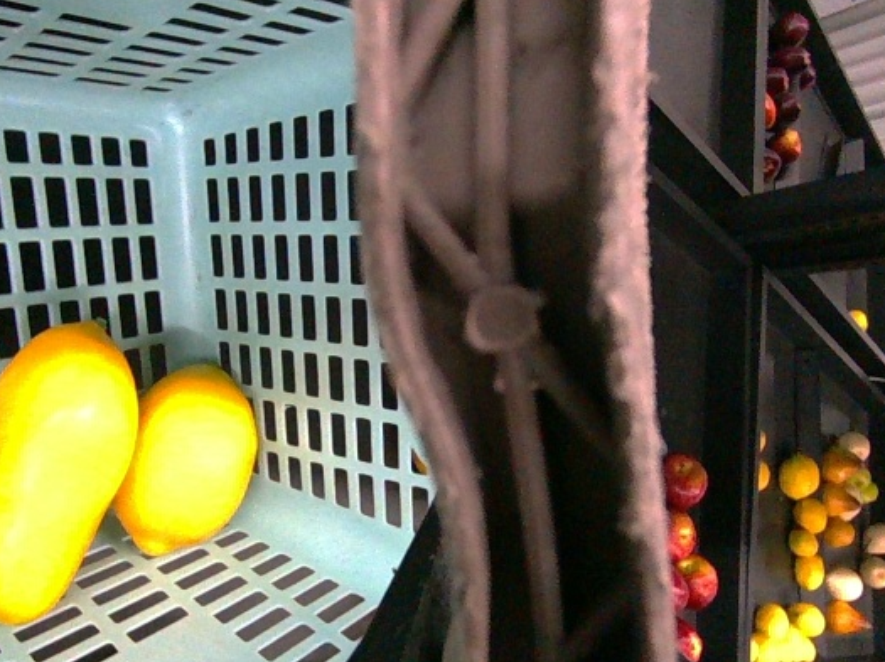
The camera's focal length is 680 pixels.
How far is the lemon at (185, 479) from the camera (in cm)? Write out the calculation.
Physical size ≈ 8.8 cm
Edge pixels: (166, 553), (216, 366)
Size in pixels = √((216 − 166)² + (553 − 366)²) = 194 px
Distance = focal length × physical size ÷ size in pixels = 680 × 8.8 ÷ 194 = 30.8 cm
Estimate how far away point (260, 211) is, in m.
0.303
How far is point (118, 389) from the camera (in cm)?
26.5
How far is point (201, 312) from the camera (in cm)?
33.5
